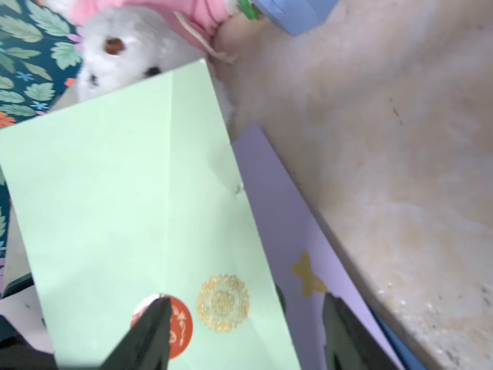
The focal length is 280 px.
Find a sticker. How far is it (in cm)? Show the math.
Position in the image: (224, 301)
Edges: (197, 304), (249, 304)
Size in the image = 249 - 197 = 52 px
True size ~ 2.4 cm
Depth = focal length * true size / size in the image = 280 * 2.4 / 52 = 12.9 cm
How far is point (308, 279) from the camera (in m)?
0.18
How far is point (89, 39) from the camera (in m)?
0.20
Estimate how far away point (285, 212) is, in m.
0.20
